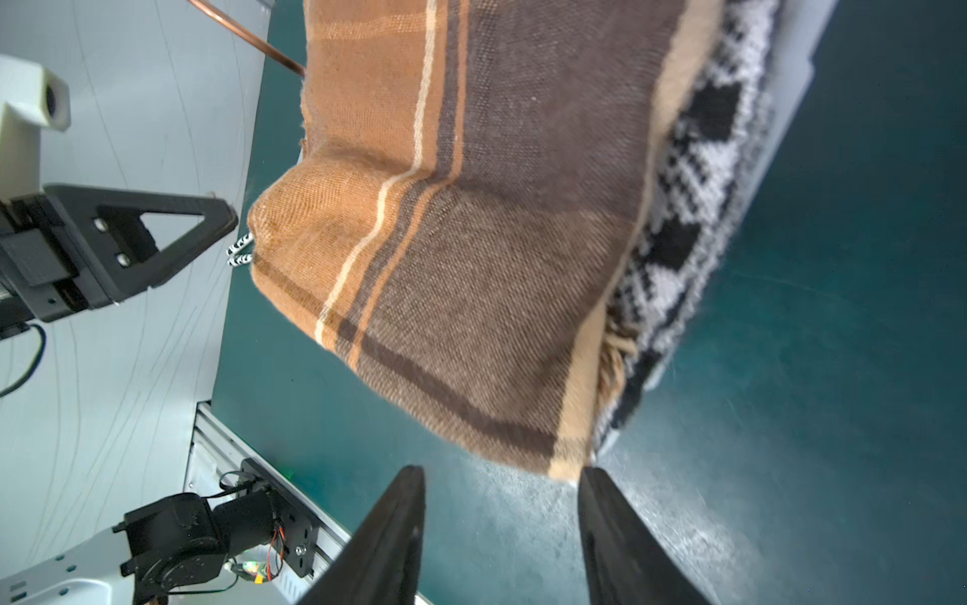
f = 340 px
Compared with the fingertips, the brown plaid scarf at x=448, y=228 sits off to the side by two centimetres left.
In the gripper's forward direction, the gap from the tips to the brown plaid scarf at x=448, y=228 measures ten centimetres.
